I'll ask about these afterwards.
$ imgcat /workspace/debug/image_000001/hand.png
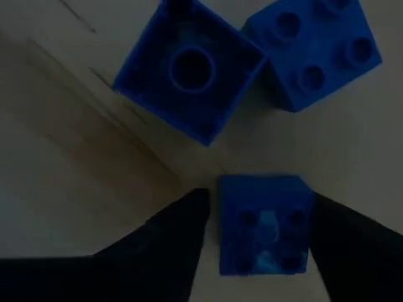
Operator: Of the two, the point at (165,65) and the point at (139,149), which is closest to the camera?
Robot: the point at (165,65)
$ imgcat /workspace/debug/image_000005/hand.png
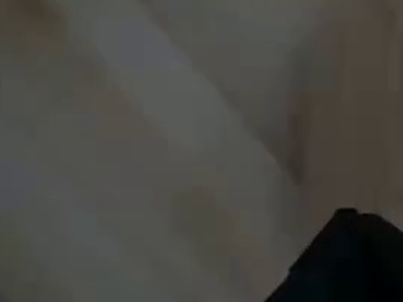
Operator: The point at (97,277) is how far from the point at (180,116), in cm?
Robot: ~6.3 centimetres
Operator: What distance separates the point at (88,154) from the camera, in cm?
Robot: ~16.9 centimetres
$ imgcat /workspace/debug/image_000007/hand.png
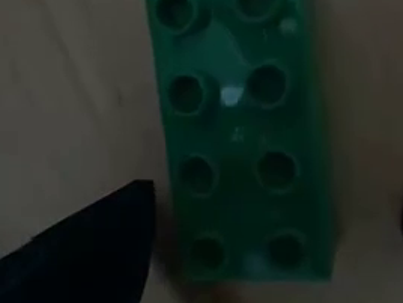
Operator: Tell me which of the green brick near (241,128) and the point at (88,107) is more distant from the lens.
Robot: the point at (88,107)
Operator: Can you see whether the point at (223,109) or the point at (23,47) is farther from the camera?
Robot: the point at (23,47)
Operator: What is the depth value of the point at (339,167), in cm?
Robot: ~10.0 centimetres
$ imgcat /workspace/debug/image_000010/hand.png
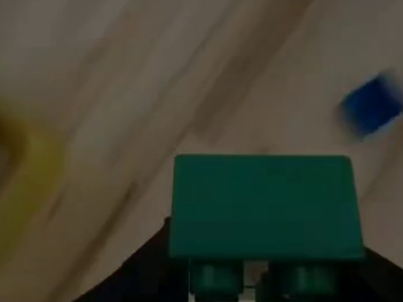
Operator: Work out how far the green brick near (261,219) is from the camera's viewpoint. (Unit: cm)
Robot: ~6.1 centimetres
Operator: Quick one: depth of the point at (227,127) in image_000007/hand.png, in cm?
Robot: ~9.4 centimetres
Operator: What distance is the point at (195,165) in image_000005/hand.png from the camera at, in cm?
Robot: ~15.9 centimetres
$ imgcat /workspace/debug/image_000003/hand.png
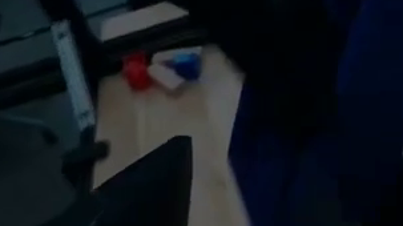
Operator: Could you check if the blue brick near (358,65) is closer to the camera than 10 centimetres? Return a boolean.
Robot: true
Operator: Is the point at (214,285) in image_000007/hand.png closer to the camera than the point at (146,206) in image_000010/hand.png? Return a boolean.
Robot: true
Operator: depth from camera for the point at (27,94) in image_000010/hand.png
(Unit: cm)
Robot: ~28.9 centimetres
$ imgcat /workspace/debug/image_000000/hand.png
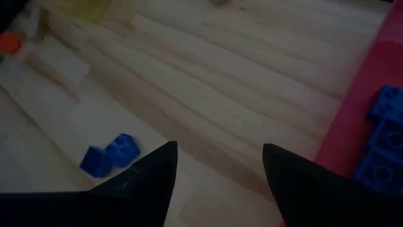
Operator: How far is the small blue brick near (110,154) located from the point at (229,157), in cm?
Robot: ~15.2 centimetres
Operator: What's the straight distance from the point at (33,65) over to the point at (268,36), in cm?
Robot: ~44.2 centimetres
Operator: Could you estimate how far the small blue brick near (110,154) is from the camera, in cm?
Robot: ~26.3 centimetres
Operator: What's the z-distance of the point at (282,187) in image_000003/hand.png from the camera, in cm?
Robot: ~8.2 centimetres
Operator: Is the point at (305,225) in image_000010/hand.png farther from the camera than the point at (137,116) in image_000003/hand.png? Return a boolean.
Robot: false
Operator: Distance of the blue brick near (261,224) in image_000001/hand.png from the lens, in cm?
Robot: ~8.4 centimetres
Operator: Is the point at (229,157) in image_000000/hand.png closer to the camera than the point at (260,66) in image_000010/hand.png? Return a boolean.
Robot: true
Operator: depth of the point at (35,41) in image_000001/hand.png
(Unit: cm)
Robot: ~8.5 centimetres
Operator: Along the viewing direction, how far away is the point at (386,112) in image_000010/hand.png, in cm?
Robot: ~26.1 centimetres
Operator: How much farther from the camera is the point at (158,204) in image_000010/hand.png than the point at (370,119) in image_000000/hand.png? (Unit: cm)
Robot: 6.8 centimetres
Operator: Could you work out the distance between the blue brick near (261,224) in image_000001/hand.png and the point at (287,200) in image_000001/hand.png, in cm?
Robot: ~1.1 centimetres
